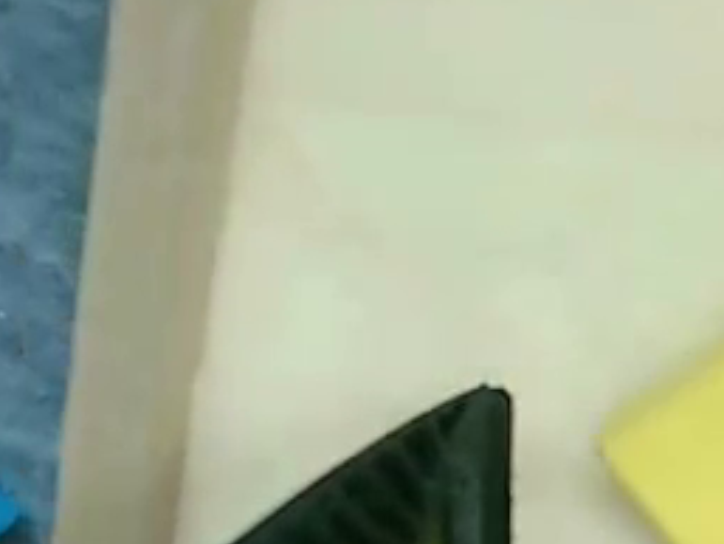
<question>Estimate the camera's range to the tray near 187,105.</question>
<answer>5 in.</answer>
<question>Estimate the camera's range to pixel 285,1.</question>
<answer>5 in.</answer>
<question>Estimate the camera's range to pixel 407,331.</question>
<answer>5 in.</answer>
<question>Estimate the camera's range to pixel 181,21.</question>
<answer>5 in.</answer>
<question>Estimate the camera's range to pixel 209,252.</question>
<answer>5 in.</answer>
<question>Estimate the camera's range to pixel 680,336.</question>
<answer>5 in.</answer>
